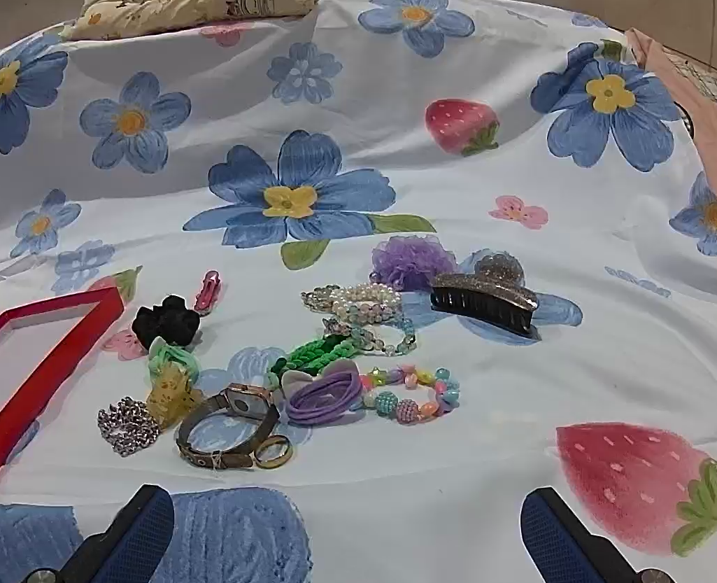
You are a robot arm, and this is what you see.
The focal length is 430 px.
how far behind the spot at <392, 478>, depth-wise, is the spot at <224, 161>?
41.5 cm

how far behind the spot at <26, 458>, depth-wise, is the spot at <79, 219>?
35.8 cm

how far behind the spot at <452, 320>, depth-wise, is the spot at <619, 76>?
20.8 cm

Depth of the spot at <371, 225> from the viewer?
53.1 cm

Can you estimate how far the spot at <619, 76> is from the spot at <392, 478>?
69.5 cm

